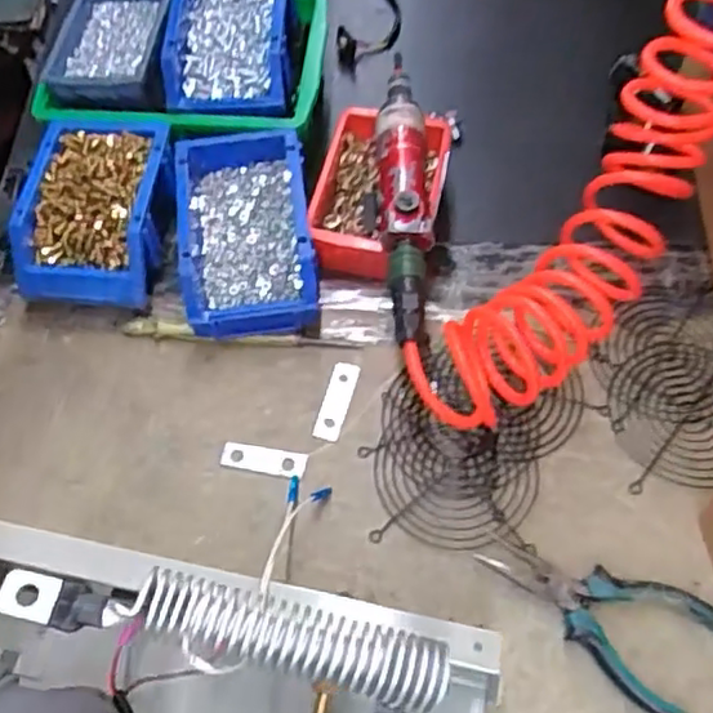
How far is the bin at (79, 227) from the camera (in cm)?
65.5
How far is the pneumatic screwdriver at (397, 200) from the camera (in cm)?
60.4
